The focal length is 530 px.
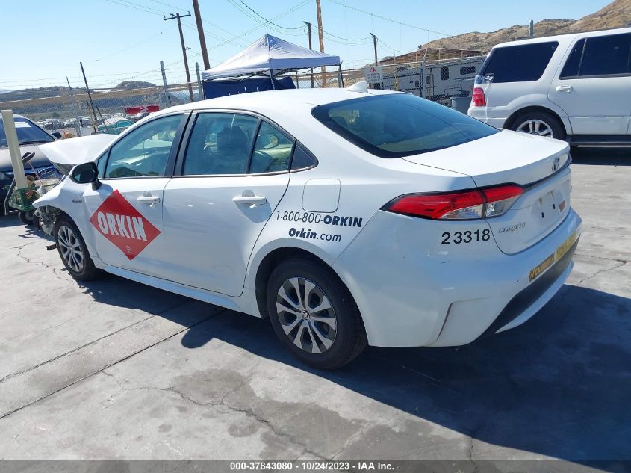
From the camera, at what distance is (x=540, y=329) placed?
3.56m

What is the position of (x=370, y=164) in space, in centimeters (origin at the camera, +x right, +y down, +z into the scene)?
(30, -38, 286)

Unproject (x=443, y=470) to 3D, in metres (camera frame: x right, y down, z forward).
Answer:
(0.58, 1.06, 2.42)

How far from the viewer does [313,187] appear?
303 centimetres

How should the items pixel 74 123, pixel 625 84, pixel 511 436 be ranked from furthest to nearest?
pixel 74 123
pixel 625 84
pixel 511 436

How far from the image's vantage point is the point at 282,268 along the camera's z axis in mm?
3209

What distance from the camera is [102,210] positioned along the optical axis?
4.49 m

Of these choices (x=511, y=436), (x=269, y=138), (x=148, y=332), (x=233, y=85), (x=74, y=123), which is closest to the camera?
(x=511, y=436)

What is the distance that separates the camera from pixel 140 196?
4.06 m

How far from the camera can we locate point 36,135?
1009 cm

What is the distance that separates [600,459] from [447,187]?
4.60ft

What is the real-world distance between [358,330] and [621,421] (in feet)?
4.49

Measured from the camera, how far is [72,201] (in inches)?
190

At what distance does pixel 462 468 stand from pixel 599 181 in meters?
6.12

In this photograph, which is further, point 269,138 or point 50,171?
point 50,171

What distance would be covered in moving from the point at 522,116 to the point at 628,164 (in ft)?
5.75

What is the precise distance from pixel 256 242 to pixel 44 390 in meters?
1.71

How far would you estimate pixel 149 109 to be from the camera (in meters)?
25.7

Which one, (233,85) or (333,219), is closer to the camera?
(333,219)

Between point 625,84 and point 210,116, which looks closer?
point 210,116

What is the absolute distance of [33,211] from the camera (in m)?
7.70

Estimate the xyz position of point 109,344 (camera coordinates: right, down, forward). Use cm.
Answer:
(-155, 81, 401)

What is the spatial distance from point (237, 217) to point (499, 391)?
1.85m
